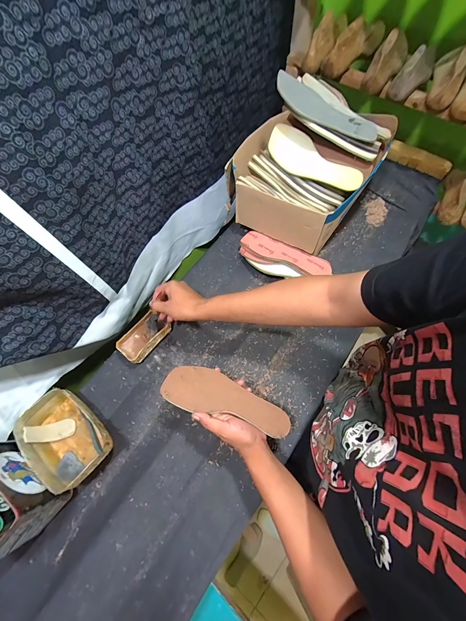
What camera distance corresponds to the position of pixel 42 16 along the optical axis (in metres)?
0.37

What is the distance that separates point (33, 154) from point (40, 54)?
0.458 feet

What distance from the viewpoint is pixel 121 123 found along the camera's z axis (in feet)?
1.80

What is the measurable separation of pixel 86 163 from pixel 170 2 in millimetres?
335

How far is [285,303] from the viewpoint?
1.443 ft

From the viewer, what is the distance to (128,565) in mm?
482

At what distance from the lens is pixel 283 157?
0.62 m

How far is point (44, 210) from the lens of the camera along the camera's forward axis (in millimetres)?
479

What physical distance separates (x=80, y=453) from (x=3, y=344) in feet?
0.94

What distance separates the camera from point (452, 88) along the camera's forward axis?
555 millimetres

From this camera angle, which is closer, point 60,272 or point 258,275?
point 60,272

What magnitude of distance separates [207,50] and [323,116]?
1.031 feet

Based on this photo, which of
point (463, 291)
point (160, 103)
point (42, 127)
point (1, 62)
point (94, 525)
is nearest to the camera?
point (463, 291)

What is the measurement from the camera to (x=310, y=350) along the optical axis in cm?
62.0

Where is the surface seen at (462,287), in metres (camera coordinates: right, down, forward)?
(0.201, -0.020, 0.227)

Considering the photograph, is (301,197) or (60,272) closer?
(60,272)

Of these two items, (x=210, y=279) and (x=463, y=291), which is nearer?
(x=463, y=291)

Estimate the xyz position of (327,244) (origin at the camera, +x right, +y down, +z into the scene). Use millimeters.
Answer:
(267, -186, 732)

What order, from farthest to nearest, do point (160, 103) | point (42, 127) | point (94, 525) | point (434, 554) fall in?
point (160, 103) → point (94, 525) → point (42, 127) → point (434, 554)

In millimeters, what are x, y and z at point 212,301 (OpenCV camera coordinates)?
(-40, -18, 504)

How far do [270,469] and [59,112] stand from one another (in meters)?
0.70

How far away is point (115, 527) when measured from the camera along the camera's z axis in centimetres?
50.5

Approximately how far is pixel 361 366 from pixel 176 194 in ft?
2.34
